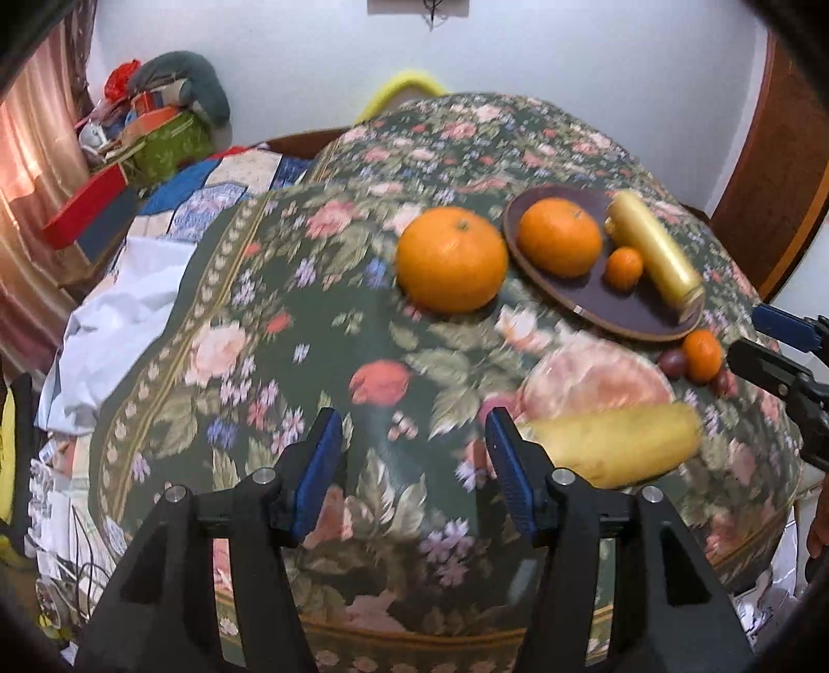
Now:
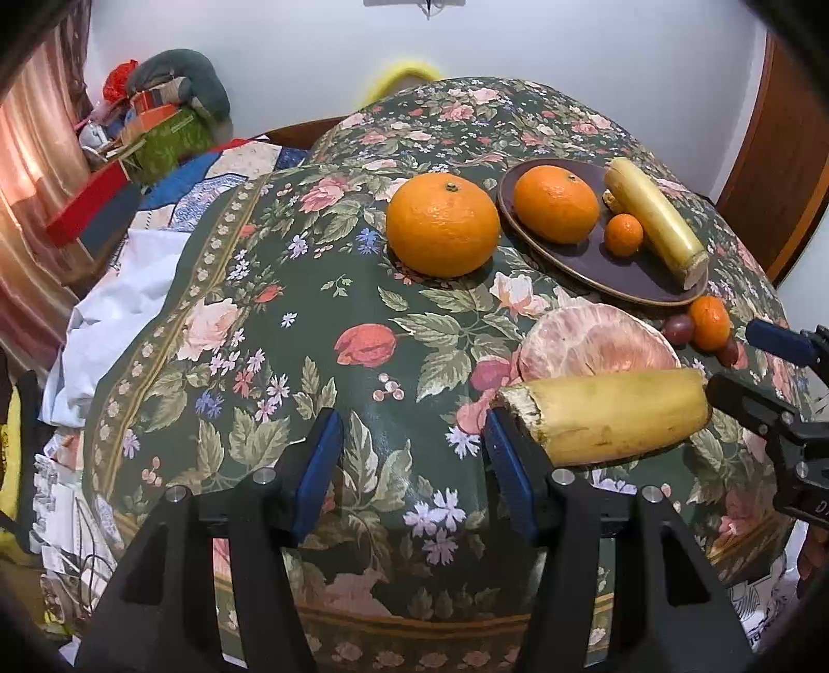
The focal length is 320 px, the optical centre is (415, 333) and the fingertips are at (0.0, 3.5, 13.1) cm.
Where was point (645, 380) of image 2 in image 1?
[639, 416]
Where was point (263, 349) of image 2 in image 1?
[277, 381]
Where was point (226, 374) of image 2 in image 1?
[239, 404]
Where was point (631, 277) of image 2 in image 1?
[629, 311]
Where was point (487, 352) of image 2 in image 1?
[494, 389]
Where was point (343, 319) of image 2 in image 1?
[355, 356]
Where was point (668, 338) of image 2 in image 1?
[662, 372]
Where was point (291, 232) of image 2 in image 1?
[298, 256]
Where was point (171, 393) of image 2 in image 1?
[181, 418]
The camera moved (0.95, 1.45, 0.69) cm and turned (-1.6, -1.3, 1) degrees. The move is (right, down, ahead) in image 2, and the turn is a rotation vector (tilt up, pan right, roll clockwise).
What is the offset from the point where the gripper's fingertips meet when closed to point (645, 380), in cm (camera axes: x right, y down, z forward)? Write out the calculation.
In image 1: (639, 416)
Lens distortion: too large to triangulate
Depth by eye ≈ 10.5 cm
Right of the camera ≈ 9.4 cm
Down from the camera ≈ 1.9 cm
Offset = (right, down, depth) − fingertips = (9.4, 1.9, 10.5) − (0.0, 3.5, 13.1) = (9.4, -1.6, -2.6) cm
Between the fingers? no
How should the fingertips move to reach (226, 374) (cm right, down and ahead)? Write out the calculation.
In image 1: (239, 404)
Lens distortion: too large to triangulate
Depth by eye ≈ 15.4 cm
Right of the camera ≈ -10.5 cm
Down from the camera ≈ 2.3 cm
Offset = (right, down, depth) − fingertips = (-10.5, 2.3, 15.4) − (0.0, 3.5, 13.1) = (-10.5, -1.2, 2.3) cm
Between the fingers? no
